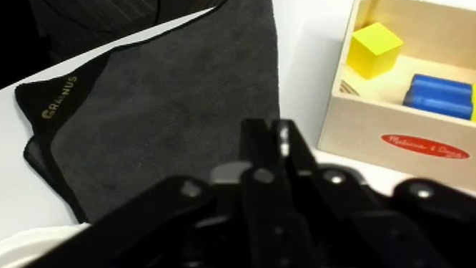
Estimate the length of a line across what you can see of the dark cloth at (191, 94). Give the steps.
Real size ≈ 21.7 cm
Edge pixels: (34, 168), (277, 55)
Apparent size = sqrt((277 - 34)^2 + (168 - 55)^2) = 268 px
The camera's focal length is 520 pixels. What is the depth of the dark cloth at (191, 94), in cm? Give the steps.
Distance from the camera = focal length * real size / apparent size = 520 * 21.7 / 268 = 42.1 cm
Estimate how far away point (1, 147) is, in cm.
40.7
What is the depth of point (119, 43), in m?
0.487
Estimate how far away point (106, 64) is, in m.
0.457
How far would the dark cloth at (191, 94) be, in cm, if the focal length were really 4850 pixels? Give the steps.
Distance from the camera = focal length * real size / apparent size = 4850 * 21.7 / 268 = 392.7 cm
